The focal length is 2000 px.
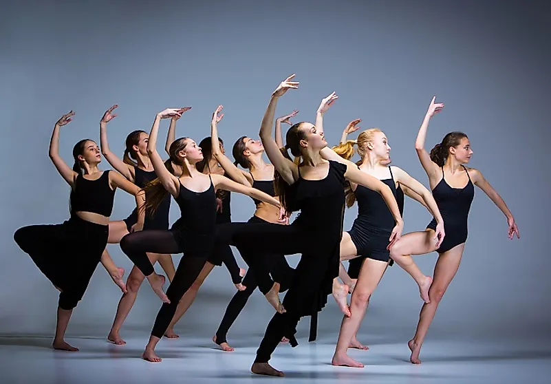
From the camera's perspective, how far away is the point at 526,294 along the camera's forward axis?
19.7 m

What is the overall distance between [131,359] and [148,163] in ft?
8.83

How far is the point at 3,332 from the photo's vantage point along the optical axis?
17422 millimetres

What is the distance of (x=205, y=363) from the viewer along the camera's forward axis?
575 inches

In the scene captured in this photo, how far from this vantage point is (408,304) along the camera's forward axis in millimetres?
19651

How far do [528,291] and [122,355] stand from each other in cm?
594

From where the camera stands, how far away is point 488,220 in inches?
829

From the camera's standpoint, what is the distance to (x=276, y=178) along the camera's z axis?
44.0 feet

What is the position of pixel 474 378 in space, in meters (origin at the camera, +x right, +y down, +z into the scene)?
(1.33, 1.25, 13.36)

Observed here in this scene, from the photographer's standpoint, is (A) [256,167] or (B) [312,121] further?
(B) [312,121]

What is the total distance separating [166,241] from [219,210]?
212 cm

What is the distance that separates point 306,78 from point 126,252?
6.53m

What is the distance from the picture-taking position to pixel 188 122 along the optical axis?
68.6ft

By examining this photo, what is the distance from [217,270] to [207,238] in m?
6.27

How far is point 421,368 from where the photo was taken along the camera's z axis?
46.7ft

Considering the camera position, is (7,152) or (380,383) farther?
(7,152)

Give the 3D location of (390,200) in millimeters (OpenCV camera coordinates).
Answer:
(766, 57, 13304)

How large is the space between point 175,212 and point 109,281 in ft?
4.33

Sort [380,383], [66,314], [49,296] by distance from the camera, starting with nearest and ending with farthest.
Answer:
[380,383] → [66,314] → [49,296]

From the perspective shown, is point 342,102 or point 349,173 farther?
point 342,102

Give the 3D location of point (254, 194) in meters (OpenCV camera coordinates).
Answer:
(-0.15, 0.02, 14.58)

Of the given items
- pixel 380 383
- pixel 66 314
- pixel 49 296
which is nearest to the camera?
pixel 380 383

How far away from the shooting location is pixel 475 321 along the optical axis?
18476 mm
